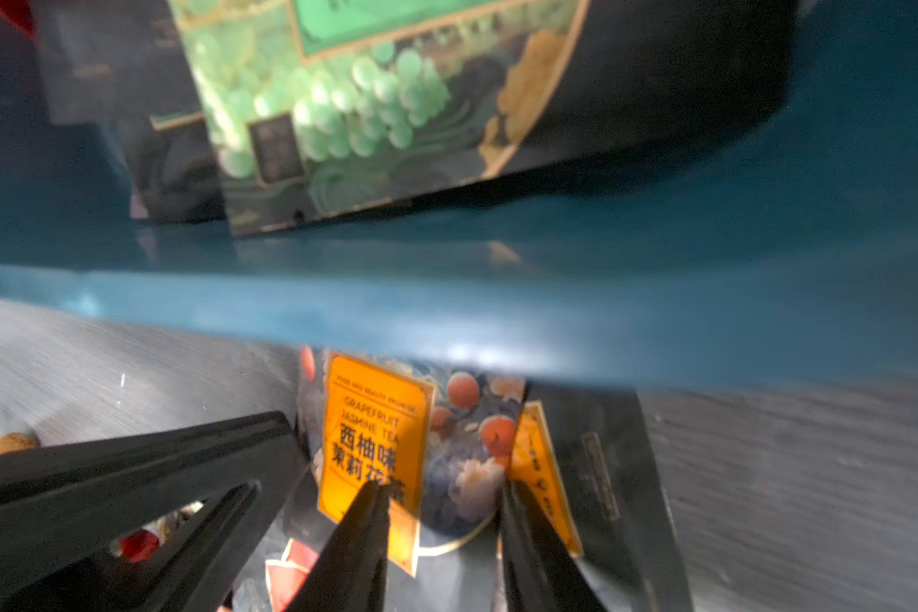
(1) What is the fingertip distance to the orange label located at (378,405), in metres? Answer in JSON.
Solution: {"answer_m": 0.030}
